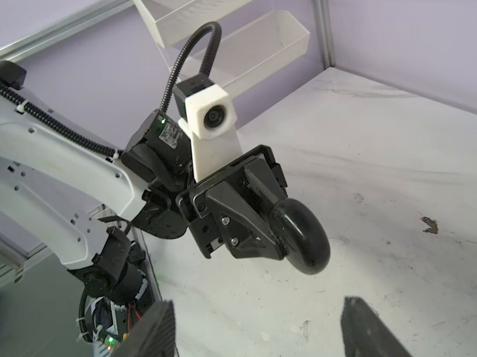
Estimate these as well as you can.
the shiny round black case camera distance:
17 cm
